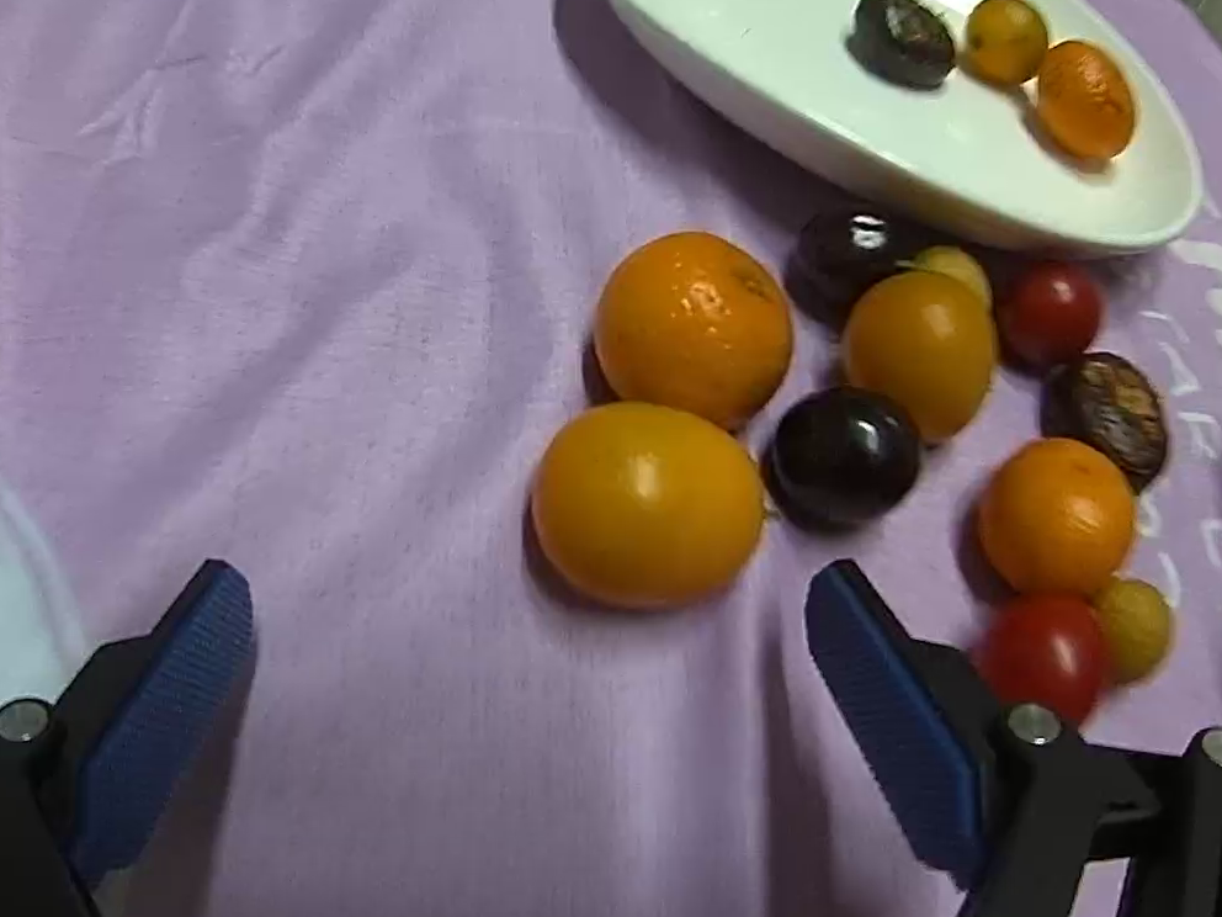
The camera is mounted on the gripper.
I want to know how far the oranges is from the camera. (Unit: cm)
11.7 cm
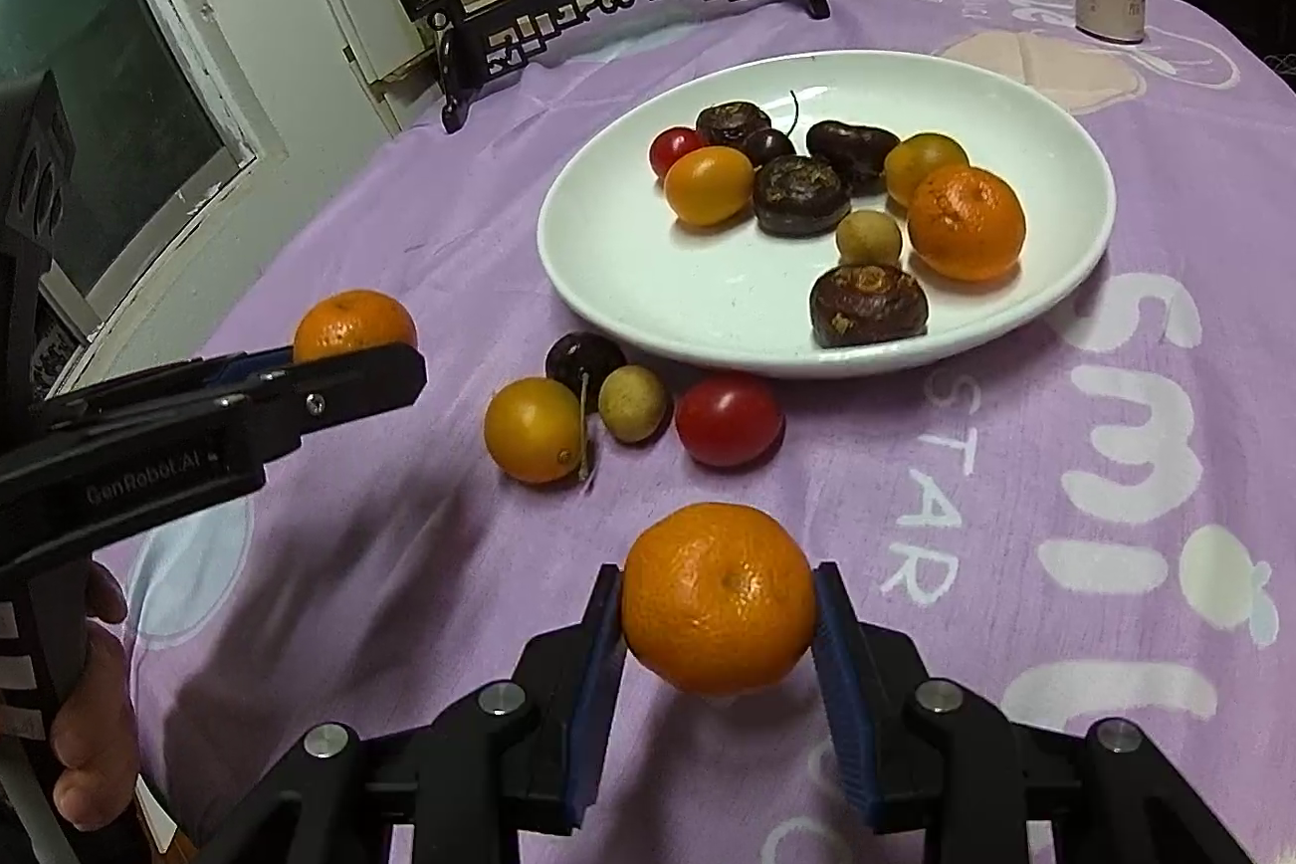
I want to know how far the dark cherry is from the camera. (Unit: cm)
21.3 cm
